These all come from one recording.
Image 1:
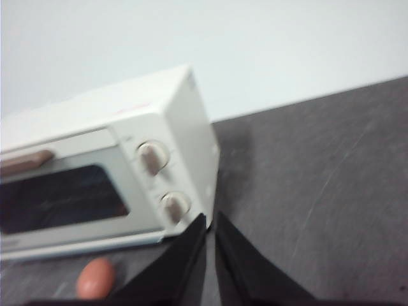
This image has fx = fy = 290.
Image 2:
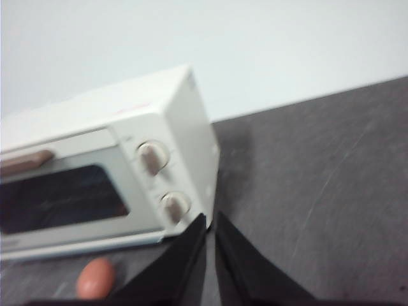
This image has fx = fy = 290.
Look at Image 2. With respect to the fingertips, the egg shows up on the left side of the frame.
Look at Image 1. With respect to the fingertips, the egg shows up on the left side of the frame.
